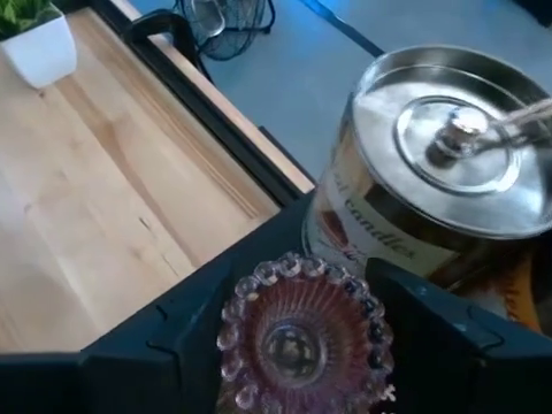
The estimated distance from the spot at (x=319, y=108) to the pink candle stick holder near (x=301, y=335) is 165.5 cm.
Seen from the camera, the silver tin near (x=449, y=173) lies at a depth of 11.5 cm.
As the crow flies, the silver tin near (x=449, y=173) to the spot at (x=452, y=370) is 6.7 cm.
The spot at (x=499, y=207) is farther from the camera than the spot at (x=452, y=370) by 4.6 cm.
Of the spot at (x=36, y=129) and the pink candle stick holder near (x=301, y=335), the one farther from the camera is the spot at (x=36, y=129).
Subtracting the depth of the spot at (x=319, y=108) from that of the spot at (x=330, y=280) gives -157.6 cm.
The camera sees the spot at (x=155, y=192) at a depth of 35.3 cm.
